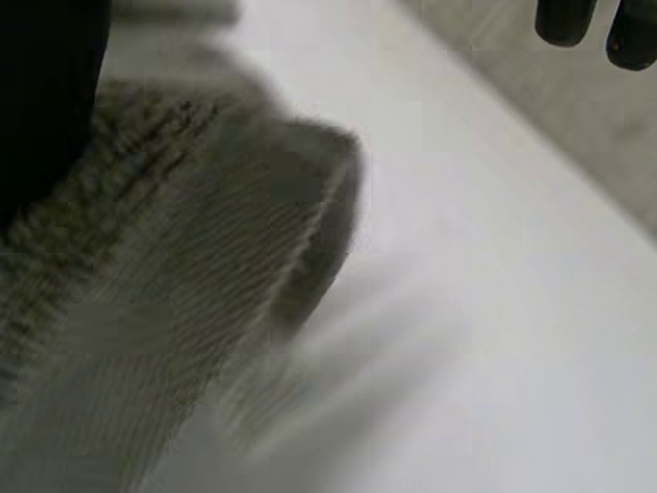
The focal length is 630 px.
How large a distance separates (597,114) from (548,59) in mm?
84

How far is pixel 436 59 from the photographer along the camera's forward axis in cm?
69.8

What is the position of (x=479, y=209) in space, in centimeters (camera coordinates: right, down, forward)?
(12.3, -3.0, 49.9)

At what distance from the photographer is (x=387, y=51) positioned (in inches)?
24.79

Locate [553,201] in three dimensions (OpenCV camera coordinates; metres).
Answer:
(0.220, -0.044, 0.594)

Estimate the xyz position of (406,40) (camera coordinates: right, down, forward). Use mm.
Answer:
(89, -233, 689)

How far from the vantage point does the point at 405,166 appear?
48.4 cm

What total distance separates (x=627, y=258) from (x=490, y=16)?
32.5 cm

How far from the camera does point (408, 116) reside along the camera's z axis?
54.7 centimetres

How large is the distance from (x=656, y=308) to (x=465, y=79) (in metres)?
0.323

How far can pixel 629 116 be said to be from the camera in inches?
25.62

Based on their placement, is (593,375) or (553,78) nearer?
(593,375)

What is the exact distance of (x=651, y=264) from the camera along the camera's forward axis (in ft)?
2.006

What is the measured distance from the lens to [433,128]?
554mm

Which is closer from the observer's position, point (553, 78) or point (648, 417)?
point (648, 417)

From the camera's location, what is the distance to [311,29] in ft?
1.865

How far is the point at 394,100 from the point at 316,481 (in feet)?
1.178

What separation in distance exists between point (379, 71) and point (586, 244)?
25.3 cm

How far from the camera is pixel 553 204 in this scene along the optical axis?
58.8cm

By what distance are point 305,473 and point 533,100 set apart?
0.556 m
